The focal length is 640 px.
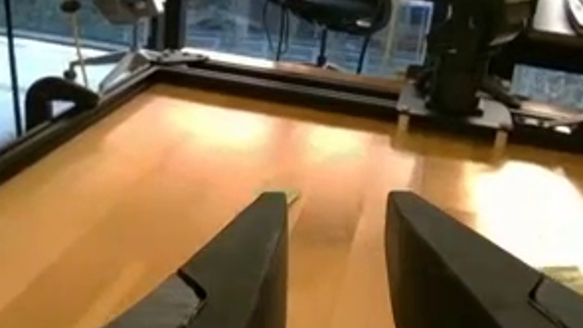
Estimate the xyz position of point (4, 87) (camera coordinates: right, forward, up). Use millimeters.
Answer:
(-1480, 3192, 390)

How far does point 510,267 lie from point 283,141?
59.8cm

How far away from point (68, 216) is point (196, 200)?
0.105 m

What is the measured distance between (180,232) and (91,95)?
0.244 m

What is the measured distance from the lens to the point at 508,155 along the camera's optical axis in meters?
0.706

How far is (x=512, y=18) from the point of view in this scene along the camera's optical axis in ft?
2.228

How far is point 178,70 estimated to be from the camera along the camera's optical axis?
2.649ft

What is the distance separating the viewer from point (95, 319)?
15.33 inches

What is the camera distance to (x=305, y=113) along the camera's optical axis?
2.486 feet

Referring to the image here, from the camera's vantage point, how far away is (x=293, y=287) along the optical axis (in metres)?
0.444

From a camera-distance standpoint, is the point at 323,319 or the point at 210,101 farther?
the point at 210,101

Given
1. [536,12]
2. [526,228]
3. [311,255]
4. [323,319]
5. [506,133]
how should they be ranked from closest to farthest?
1. [323,319]
2. [311,255]
3. [526,228]
4. [506,133]
5. [536,12]

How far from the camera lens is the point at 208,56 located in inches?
34.11

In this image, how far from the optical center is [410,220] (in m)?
0.093

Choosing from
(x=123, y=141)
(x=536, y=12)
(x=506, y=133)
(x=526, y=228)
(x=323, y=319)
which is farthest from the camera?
(x=536, y=12)

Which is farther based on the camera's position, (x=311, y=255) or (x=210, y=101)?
(x=210, y=101)

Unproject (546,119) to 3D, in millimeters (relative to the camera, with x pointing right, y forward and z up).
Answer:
(295, 757, 53)

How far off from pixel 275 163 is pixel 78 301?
26.7 centimetres

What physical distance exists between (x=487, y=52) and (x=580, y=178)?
16.2cm

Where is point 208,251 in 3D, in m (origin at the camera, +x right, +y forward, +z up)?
(-0.011, 0.081, -0.011)

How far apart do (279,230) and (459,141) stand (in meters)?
0.665

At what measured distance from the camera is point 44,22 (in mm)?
3365

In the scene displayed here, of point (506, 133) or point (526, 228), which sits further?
point (506, 133)
